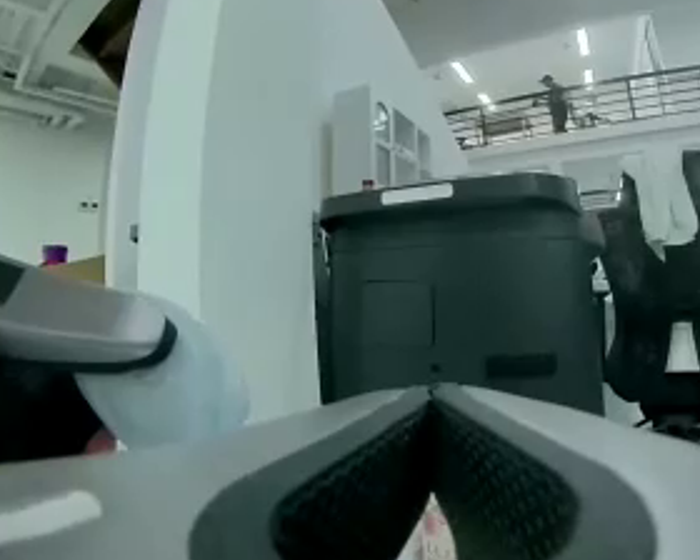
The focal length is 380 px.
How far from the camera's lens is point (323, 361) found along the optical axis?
0.82 metres

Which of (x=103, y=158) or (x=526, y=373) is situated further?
(x=103, y=158)

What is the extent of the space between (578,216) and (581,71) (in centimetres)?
625.7

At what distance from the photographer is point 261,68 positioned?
1.945 feet

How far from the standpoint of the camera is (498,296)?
0.60m

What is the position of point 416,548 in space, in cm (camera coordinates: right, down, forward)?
(5.9, 29.5, 38.3)

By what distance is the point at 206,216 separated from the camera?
1.762 ft

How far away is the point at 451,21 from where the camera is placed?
5318mm

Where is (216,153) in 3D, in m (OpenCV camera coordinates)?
(-0.204, -0.180, 0.543)

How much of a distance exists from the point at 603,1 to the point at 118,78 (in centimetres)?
664.8

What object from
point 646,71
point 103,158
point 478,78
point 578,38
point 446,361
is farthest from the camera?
point 478,78

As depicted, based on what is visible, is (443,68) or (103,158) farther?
(443,68)

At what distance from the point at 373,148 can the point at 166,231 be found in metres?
1.59

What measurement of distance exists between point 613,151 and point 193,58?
5.72 meters

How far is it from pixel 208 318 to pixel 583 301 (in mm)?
591

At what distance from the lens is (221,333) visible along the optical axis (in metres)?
0.56

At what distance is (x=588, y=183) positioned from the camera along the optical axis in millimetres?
4798

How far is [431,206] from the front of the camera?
0.60 m

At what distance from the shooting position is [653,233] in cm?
77.7

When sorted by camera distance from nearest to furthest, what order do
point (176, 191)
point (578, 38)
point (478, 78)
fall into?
1. point (176, 191)
2. point (578, 38)
3. point (478, 78)

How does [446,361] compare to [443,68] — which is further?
[443,68]

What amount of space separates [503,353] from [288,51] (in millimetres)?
672

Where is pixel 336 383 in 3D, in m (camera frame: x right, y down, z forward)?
(-0.030, 0.208, 0.777)
